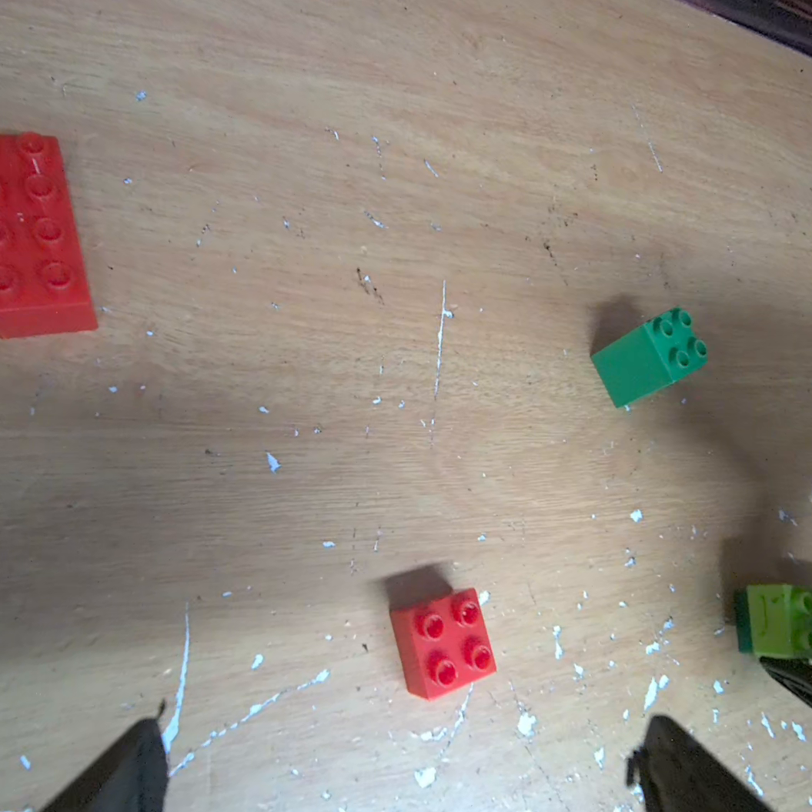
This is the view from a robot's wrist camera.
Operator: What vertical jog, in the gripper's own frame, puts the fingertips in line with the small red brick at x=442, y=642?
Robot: You'd move 0.065 m down.
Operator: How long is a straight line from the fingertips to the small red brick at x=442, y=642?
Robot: I estimate 0.109 m.
